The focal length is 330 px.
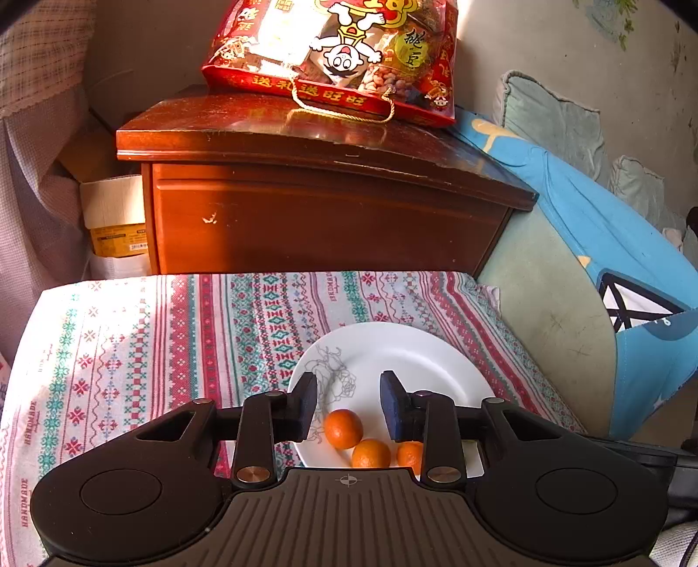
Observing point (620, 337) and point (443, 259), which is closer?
point (620, 337)

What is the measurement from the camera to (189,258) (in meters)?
0.323

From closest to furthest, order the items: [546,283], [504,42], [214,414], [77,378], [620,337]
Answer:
[214,414], [77,378], [620,337], [546,283], [504,42]

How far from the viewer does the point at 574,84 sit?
1.994 feet

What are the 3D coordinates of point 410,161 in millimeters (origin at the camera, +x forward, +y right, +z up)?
(297, 59, 138)

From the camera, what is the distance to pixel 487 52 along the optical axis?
0.544 meters

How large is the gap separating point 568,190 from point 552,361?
0.218 metres

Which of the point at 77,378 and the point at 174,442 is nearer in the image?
the point at 174,442

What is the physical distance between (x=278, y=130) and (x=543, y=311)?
37.4 centimetres

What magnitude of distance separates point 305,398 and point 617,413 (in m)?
0.354

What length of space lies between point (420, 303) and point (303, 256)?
0.152 m

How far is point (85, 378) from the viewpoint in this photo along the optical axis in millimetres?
208

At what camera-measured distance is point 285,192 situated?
0.304 m

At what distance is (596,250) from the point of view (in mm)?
291

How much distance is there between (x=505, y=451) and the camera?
0.064m

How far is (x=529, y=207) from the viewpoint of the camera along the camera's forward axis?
384 millimetres

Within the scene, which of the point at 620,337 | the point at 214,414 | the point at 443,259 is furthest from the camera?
the point at 443,259

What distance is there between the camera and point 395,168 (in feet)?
0.985

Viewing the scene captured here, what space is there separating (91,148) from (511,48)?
923mm

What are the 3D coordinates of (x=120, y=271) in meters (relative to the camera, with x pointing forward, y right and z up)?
(0.422, -0.365, 0.049)

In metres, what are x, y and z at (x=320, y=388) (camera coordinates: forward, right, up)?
(0.266, -0.025, -0.073)

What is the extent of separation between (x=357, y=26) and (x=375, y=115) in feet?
0.505
